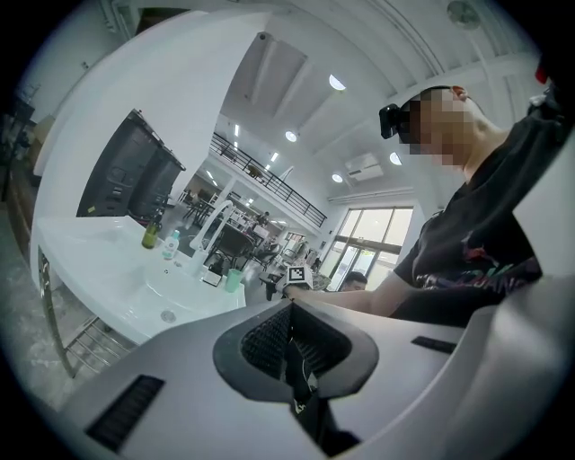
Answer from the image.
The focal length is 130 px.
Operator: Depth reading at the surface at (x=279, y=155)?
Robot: 5.57 m
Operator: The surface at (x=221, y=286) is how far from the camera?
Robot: 0.55 m
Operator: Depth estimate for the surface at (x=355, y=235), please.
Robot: 5.37 m
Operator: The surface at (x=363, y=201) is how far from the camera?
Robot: 5.47 m
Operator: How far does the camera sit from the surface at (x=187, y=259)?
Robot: 0.53 m
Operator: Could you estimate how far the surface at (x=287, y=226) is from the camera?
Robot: 6.51 m
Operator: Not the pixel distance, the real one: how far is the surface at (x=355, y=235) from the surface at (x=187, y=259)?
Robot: 5.83 m
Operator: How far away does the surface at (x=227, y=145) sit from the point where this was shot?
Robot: 5.13 m
